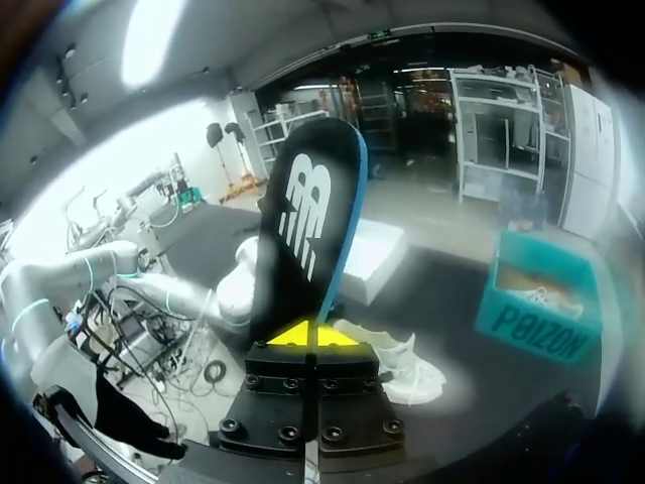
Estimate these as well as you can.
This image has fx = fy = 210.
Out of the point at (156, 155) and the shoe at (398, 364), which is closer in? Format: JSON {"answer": "shoe at (398, 364)"}
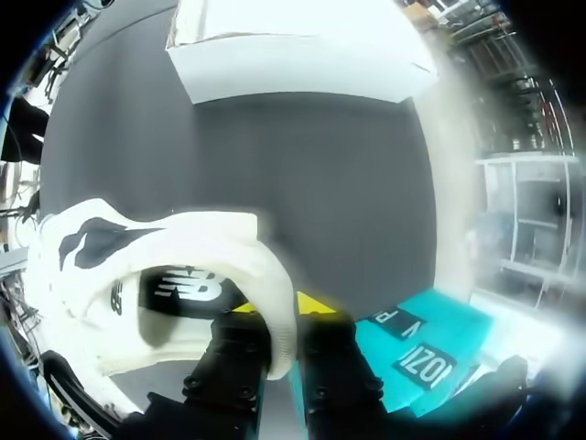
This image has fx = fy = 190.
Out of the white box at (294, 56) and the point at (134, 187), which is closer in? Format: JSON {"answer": "white box at (294, 56)"}
